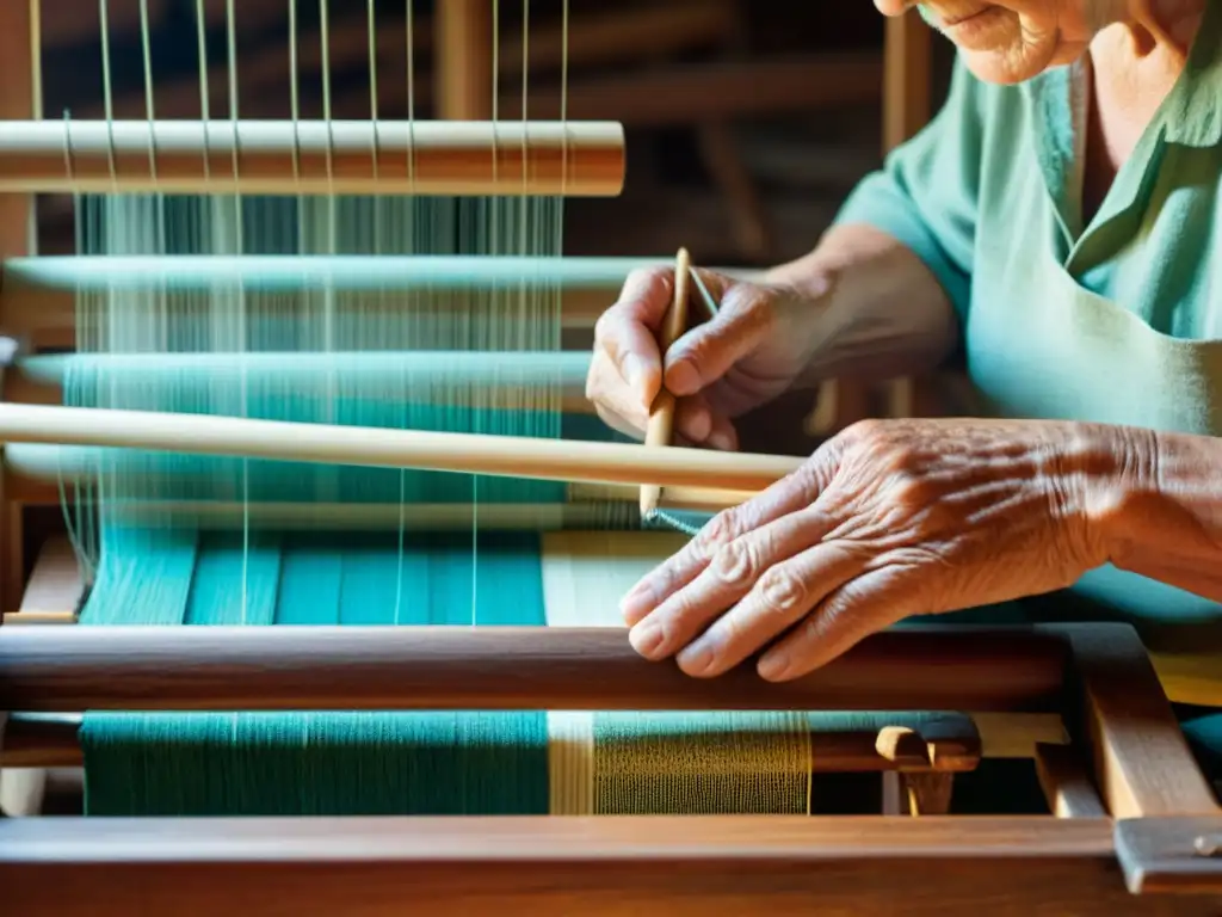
how long is the thing, the pointed wooden stick at 665,398
Answer:
9.5 cm
